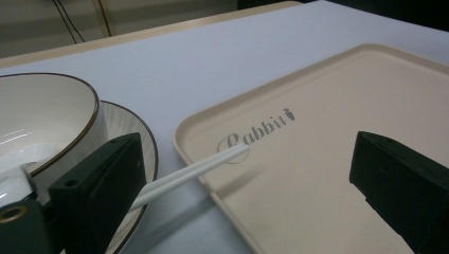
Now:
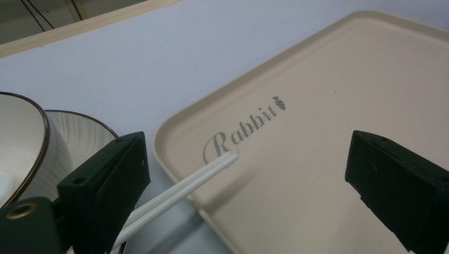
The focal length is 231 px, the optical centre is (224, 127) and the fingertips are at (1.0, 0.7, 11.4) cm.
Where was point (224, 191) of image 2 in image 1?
[234, 181]
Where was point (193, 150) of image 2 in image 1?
[208, 146]
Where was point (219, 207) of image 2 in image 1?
[229, 195]
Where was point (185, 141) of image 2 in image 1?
[202, 138]
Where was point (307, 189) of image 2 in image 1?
[312, 188]
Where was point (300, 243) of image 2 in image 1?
[301, 233]
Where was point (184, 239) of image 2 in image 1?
[195, 218]
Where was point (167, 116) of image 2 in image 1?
[188, 115]
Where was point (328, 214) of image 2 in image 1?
[331, 210]
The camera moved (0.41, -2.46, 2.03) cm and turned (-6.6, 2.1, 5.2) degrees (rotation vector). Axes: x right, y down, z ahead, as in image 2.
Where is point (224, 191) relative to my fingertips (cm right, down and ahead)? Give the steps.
In image 1: (234, 181)
Lens distortion: small
With the camera's turn undone = (234, 181) rotated by (6.6, -2.1, -5.2) degrees = (229, 153)
Disparity in y = 153 - 191 = -38 px
Pixels from centre = 153 - 127 = 26 px
Depth = (focal length × move down - pixels from centre × move ahead) / disparity = (231 × (-2.46) - 26 × 2.03) / (-38) = (-568.26 - 52.78) / (-38) = -621.04 / (-38) = 16.3 cm
Right of the camera = (x - centre x) × depth / focal length = (224 - 224) × 16.3 / 231 = 0.0 cm
Down from the camera = (y - centre y) × depth / focal length = (191 - 127) × 16.3 / 231 = 4.5 cm
Offset = (right, down, depth) - fingertips = (0.0, 4.5, 16.3) - (1.0, 0.7, 11.4) = (-1.0, 3.8, 4.9) cm
If I closed now, would that point be between the fingertips? no
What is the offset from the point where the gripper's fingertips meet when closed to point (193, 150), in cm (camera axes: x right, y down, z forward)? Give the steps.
In image 1: (208, 146)
Lens distortion: small
With the camera's turn undone = (208, 146) rotated by (6.6, -2.1, -5.2) degrees = (200, 121)
Disparity in y = 121 - 150 = -29 px
Pixels from centre = 121 - 127 = -6 px
Depth = (focal length × move down - pixels from centre × move ahead) / disparity = (231 × (-2.46) - (-6) × 2.03) / (-29) = (-568.26 - (-12.18)) / (-29) = -556.08 / (-29) = 19.2 cm
Right of the camera = (x - centre x) × depth / focal length = (193 - 224) × 19.2 / 231 = -2.6 cm
Down from the camera = (y - centre y) × depth / focal length = (150 - 127) × 19.2 / 231 = 1.9 cm
Offset = (right, down, depth) - fingertips = (-2.6, 1.9, 19.2) - (1.0, 0.7, 11.4) = (-3.6, 1.2, 7.8) cm
If I closed now, would that point be between the fingertips? no
